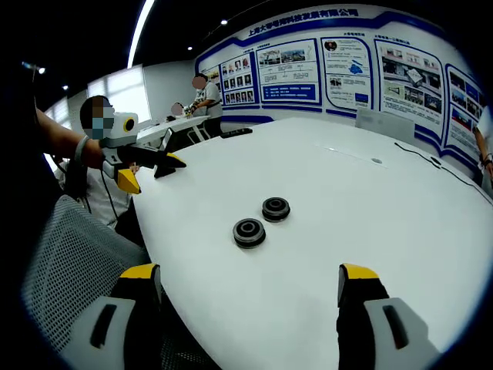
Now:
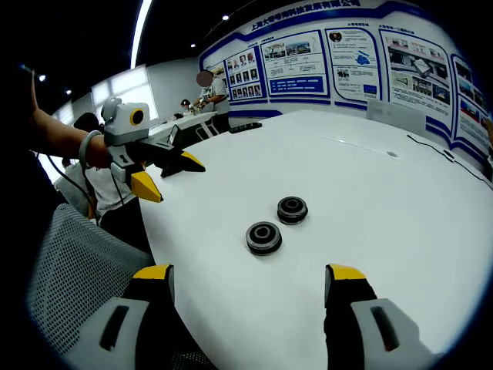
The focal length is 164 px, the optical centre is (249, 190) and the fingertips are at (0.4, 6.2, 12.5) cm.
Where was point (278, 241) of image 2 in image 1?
[262, 235]
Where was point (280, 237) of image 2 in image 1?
[264, 232]
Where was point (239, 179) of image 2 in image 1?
[227, 181]
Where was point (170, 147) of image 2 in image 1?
[156, 150]
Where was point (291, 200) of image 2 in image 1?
[275, 200]
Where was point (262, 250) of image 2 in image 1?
[247, 243]
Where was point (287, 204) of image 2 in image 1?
[271, 204]
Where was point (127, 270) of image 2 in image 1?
[122, 261]
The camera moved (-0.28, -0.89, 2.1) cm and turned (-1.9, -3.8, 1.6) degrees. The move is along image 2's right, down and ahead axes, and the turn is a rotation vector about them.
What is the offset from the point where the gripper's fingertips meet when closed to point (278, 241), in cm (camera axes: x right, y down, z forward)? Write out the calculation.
Match in image 1: (262, 235)
Lens distortion: too large to triangulate
Depth by eye: about 18.3 cm
Right of the camera: about 3.4 cm
Down from the camera: about 5.9 cm
From the fingertips = (right, down, depth) - fingertips = (3.4, 5.9, 18.3) - (0.4, 6.2, 12.5) = (3.0, -0.3, 5.8) cm
Between the fingers? no
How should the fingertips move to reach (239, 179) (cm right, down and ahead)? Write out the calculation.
Match in image 1: (227, 181)
Lens distortion: small
Corrected for the turn = (227, 181) rotated by (1.9, 3.8, -1.6) degrees = (238, 176)
Parallax in y = 176 - 179 = -3 px, too small to triangulate
Depth by eye: about 34.5 cm
Right of the camera: about -2.0 cm
Down from the camera: about -2.5 cm
From the fingertips = (right, down, depth) - fingertips = (-2.0, -2.5, 34.5) - (0.4, 6.2, 12.5) = (-2.4, -8.7, 22.0) cm
Between the fingers? no
